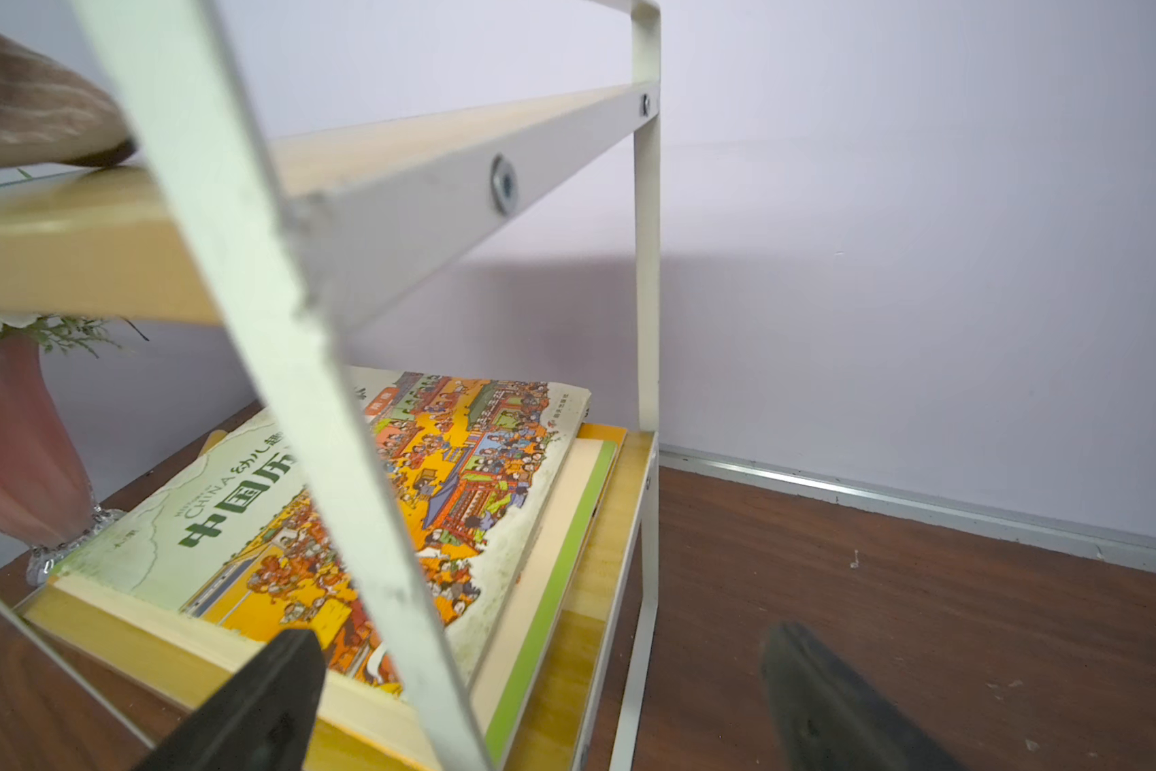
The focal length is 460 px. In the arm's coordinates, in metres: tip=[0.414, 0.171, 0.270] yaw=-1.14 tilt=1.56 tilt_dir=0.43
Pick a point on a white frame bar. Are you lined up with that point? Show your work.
White frame bar: at (145, 9)
Spot straight below the gripper: (516, 632)
Error right in the image ≈ -0.021 m
Error up in the image ≈ -0.011 m (measured parallel to the ground, though from here the point appears above the landing spot)
Image right, in the arm's axes = (cos(yaw), sin(yaw)) = (cos(-1.14), sin(-1.14)) = (0.418, -0.909)
Image up, in the arm's axes = (-sin(yaw), cos(yaw)) = (0.909, 0.418)
Move = error right · image right + error up · image up = -0.021 · (0.418, -0.909) + (-0.011) · (0.909, 0.418) = (-0.019, 0.014) m
Goal = tip + move = (0.414, 0.171) + (-0.019, 0.014) = (0.395, 0.185) m
Length of the move = √((-0.019)² + 0.014²) = 0.024 m
Lined up (within 0.02 m)? 0.024 ≥ 0.02, so no
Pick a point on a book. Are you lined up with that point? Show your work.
Book: at (218, 568)
Spot straight below the gripper: (516, 632)
Error right in the image ≈ -0.159 m
Error up in the image ≈ 0.099 m
Image right, in the arm's axes = (cos(yaw), sin(yaw)) = (cos(-1.14), sin(-1.14)) = (0.418, -0.909)
Image up, in the arm's axes = (-sin(yaw), cos(yaw)) = (0.909, 0.418)
Move = error right · image right + error up · image up = -0.159 · (0.418, -0.909) + 0.099 · (0.909, 0.418) = (0.024, 0.186) m
Goal = tip + move = (0.414, 0.171) + (0.024, 0.186) = (0.438, 0.357) m
Length of the move = √(0.024² + 0.186²) = 0.188 m
Lined up (within 0.02 m)? 0.188 ≥ 0.02, so no
